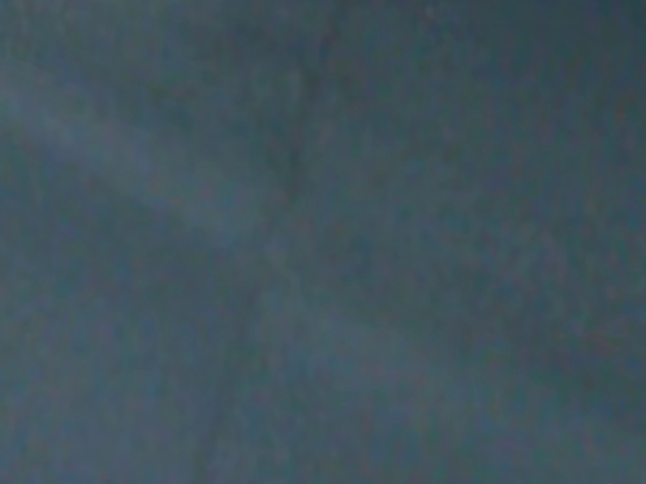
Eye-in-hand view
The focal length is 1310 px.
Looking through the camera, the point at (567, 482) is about 15.7 inches away.
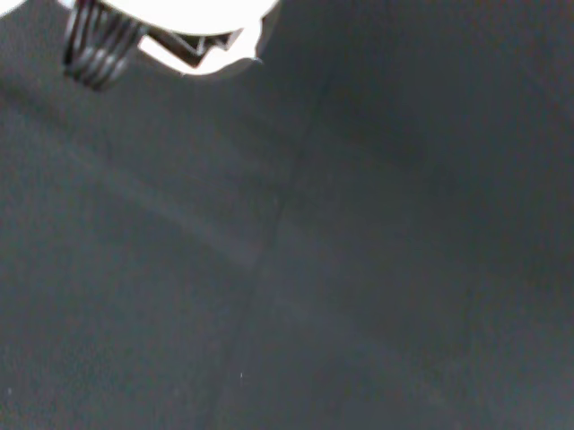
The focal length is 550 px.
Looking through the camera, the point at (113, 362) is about 12.2 inches away.
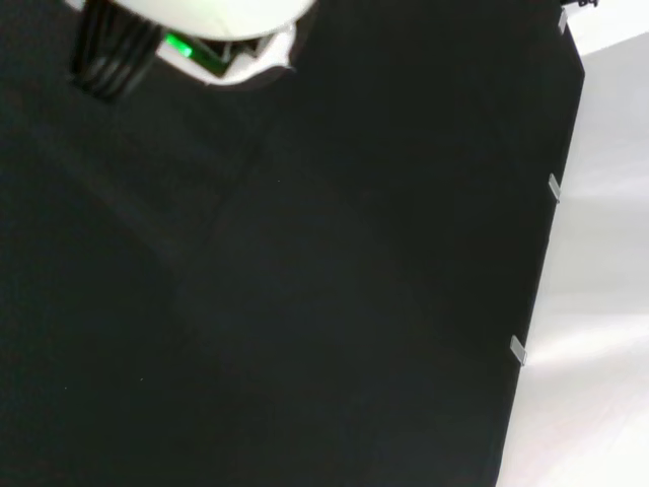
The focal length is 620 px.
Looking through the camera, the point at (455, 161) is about 26.0 inches away.
